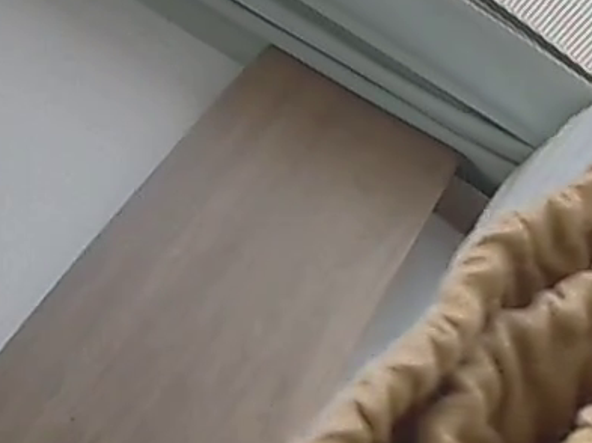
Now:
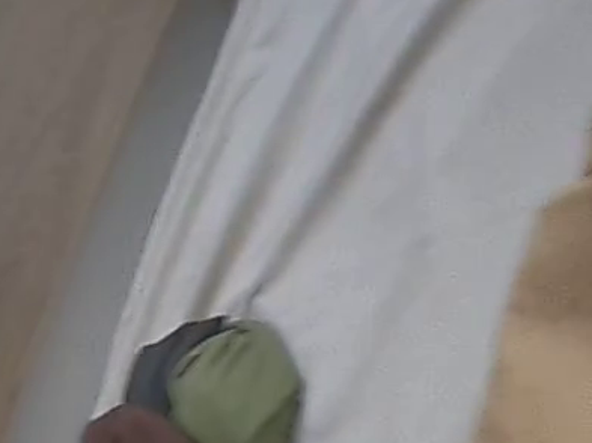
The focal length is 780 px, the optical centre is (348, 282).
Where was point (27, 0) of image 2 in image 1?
[259, 242]
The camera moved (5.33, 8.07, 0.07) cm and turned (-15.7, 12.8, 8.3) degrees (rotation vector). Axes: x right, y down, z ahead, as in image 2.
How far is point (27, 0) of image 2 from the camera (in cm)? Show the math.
Same point in image 1: (259, 242)
Lens distortion: too large to triangulate
Depth by eye ≈ 103.3 cm
